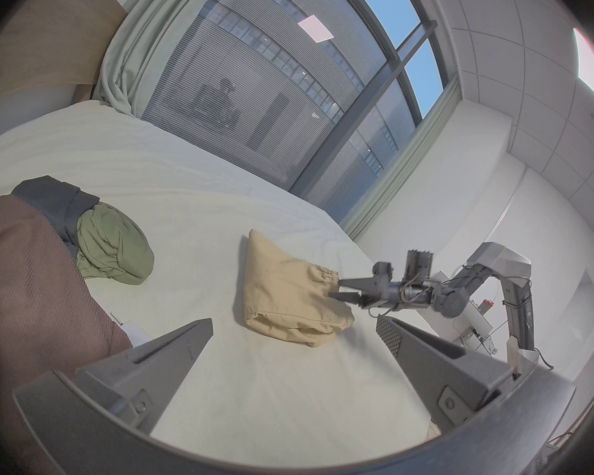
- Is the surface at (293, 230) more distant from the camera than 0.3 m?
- yes
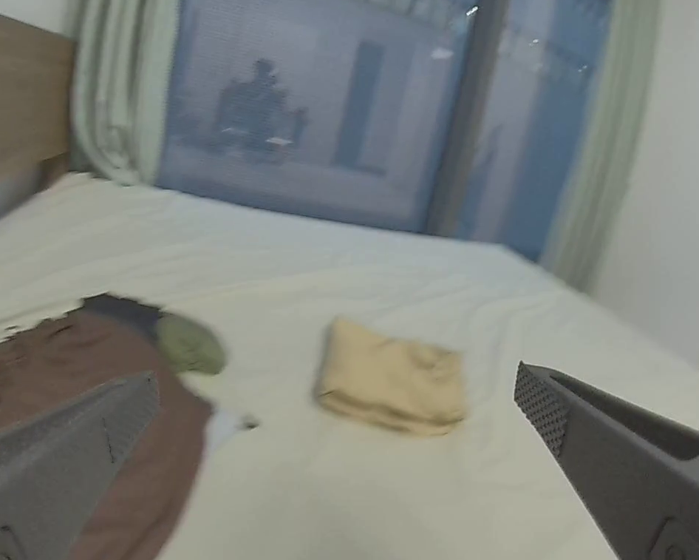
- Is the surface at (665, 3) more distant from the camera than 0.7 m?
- yes
